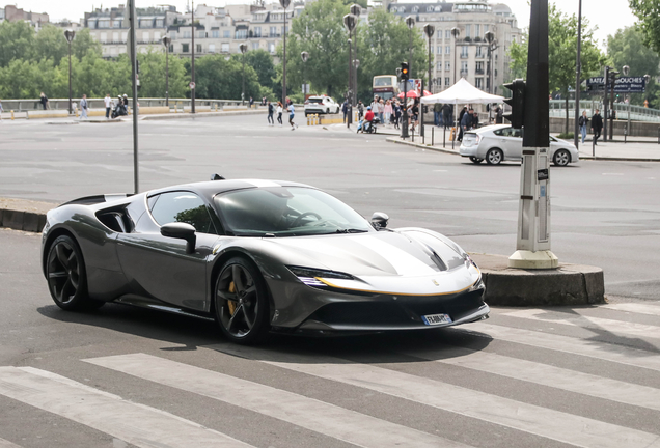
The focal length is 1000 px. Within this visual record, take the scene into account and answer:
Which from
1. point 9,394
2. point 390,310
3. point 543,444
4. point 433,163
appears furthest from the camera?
point 433,163

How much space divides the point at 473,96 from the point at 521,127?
3547 centimetres

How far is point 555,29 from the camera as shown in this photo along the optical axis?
61406 millimetres

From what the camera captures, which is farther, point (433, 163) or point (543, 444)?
point (433, 163)

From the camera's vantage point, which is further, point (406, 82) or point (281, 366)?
point (406, 82)

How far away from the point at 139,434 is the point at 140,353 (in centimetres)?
201

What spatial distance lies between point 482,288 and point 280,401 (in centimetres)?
237

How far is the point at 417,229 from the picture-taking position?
7.93m

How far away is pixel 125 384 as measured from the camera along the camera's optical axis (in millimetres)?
5703

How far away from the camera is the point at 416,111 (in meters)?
57.2

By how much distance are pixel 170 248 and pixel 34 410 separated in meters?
2.44

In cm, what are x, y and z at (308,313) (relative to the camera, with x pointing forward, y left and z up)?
(649, 14, -59)

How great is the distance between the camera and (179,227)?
23.5ft

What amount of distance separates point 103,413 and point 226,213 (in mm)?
2553

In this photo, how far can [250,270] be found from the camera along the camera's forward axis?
265 inches

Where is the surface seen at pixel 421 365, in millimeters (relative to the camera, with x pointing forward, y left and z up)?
(6238, -575, -888)

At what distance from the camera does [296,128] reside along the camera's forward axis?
203 feet

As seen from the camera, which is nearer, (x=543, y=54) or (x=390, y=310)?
(x=390, y=310)

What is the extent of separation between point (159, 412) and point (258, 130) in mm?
51548

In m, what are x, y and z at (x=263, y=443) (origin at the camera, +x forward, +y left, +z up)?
(4.56, 0.31, -1.00)

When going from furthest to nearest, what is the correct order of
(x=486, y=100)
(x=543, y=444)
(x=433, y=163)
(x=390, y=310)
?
(x=486, y=100) → (x=433, y=163) → (x=390, y=310) → (x=543, y=444)

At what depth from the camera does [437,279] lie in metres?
6.82

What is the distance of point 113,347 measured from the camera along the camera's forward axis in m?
6.84
